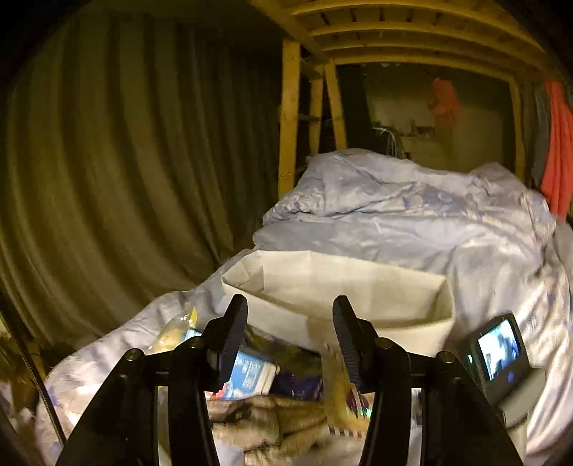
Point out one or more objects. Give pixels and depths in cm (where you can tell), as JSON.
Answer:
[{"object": "lit screen", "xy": [500, 350]}, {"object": "yellowish clear bag", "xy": [179, 328]}, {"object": "blue-and-white packet", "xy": [253, 371], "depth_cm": 18.7}, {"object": "dark curtain", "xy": [125, 143], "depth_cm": 66.7}, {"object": "pale blue flowered quilt", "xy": [412, 222], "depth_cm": 47.2}, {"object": "white fabric bin", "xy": [337, 287], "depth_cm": 35.1}]

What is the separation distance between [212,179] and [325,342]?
1242mm

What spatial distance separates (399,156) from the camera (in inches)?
49.29

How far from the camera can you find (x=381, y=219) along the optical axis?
53.1cm

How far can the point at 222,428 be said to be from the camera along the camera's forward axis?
13.0cm

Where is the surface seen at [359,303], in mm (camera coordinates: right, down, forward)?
(108, 92, 329)

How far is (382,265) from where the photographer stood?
30.5 centimetres

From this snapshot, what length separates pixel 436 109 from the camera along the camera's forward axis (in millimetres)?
723

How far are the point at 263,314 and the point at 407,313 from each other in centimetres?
20.8

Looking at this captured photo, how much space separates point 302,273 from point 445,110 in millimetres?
1011

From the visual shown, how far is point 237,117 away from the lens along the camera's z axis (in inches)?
52.93

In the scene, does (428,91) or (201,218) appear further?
(428,91)

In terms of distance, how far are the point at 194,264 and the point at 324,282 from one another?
997mm

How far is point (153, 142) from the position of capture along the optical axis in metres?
0.801

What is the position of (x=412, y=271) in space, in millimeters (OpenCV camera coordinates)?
(171, 38, 279)

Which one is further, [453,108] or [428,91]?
[428,91]

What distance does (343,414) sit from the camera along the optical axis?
0.449 ft

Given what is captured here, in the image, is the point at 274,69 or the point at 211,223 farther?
the point at 274,69
